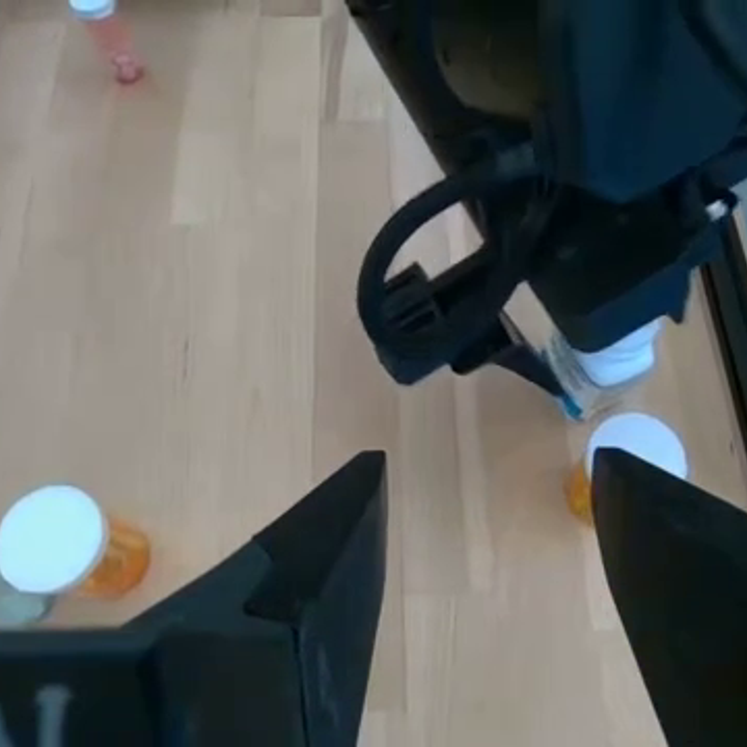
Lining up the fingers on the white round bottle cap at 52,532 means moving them 17.4 cm to the left and 11.1 cm down.
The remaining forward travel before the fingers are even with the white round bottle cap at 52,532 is 14.7 cm.
